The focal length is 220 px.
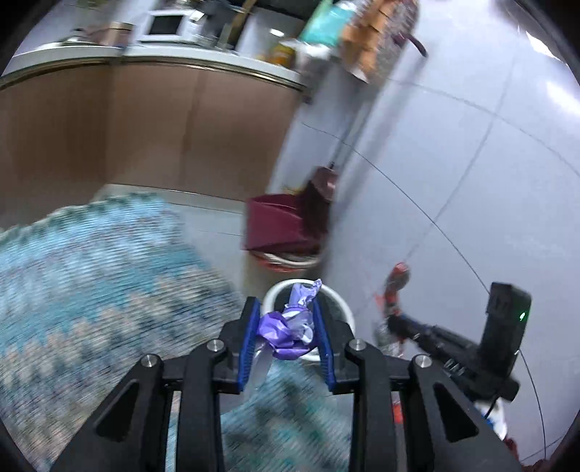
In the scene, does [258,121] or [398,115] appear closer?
[398,115]

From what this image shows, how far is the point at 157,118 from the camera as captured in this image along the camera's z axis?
2.495ft

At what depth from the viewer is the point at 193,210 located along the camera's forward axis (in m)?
1.115

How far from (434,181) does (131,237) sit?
0.610 meters

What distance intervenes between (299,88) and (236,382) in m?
1.061

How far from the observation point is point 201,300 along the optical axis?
253mm

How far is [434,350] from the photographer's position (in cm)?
15.4

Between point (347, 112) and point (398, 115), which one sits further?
point (347, 112)

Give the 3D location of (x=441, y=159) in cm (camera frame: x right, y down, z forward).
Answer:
(35.6, -19.6, 39.8)

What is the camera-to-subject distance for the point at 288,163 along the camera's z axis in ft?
3.134

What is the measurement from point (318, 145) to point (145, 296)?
0.841 metres

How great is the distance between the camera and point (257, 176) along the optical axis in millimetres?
1104

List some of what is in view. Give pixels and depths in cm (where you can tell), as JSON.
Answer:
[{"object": "white trash bin", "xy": [344, 309], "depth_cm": 60.9}, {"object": "crumpled purple wrapper", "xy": [290, 327], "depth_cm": 10.7}, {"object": "teal zigzag cloth", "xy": [91, 272]}, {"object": "dark red dustpan", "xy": [279, 225], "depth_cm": 72.2}]

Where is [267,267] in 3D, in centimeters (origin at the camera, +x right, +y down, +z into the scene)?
(-5.8, 6.9, 66.2)

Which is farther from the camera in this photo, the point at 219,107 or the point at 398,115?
the point at 219,107

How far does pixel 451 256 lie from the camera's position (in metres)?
0.369

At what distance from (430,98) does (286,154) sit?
68.7 cm

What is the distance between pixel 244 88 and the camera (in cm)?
77.6
